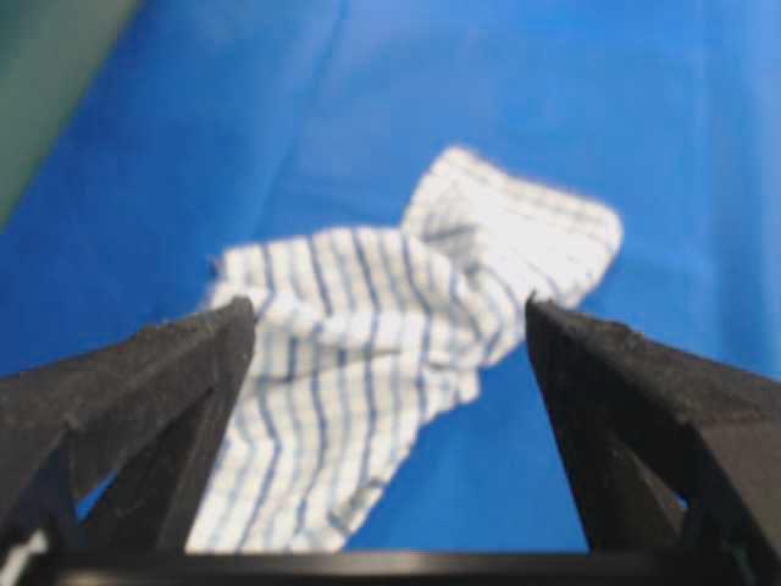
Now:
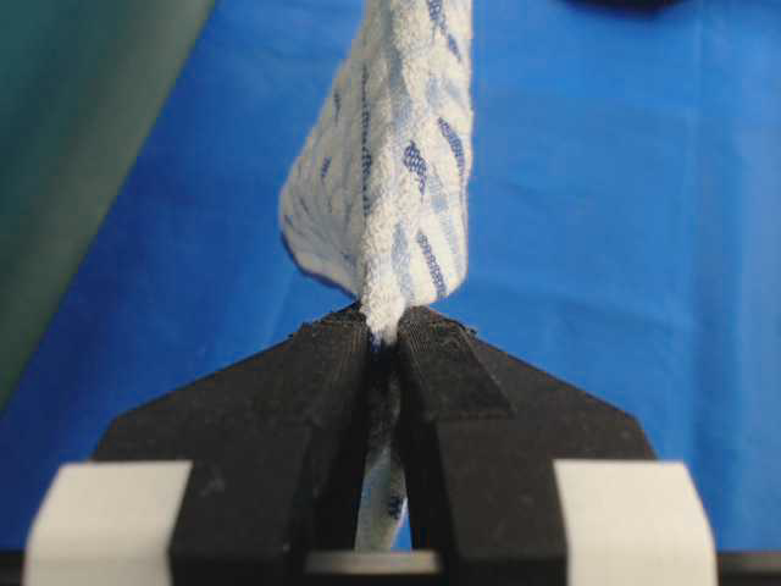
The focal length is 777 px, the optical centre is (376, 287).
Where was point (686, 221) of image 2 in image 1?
[703, 167]
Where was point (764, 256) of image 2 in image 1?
out of view
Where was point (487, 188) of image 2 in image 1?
[477, 134]
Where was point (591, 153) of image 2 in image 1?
[593, 96]
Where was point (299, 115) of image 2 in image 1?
[266, 60]
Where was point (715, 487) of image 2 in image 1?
hidden
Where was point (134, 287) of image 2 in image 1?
[72, 241]
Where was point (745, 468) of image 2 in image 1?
out of view
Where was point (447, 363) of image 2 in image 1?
on the gripper
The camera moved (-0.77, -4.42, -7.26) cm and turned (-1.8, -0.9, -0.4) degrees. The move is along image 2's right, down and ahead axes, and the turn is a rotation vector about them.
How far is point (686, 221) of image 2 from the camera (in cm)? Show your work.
Match in image 1: (703, 167)
Lens distortion: small
Corrected for the turn = (703, 167) rotated by (1.8, 0.9, 0.4) degrees = (720, 143)
Parallax in y = 143 − 221 = -78 px
Pixels from centre = 143 − 287 = -144 px
Depth = (focal length × move down − pixels from centre × move ahead) ÷ parallax = (777 × (-4.42) − (-144) × (-7.26)) ÷ (-78) = (-3434.34 − 1045.44) ÷ (-78) = -4479.78 ÷ (-78) = 57.4 cm
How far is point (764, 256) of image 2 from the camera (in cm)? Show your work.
Match in image 1: out of view, so can't triangulate
Estimated depth ≈ 55.1 cm
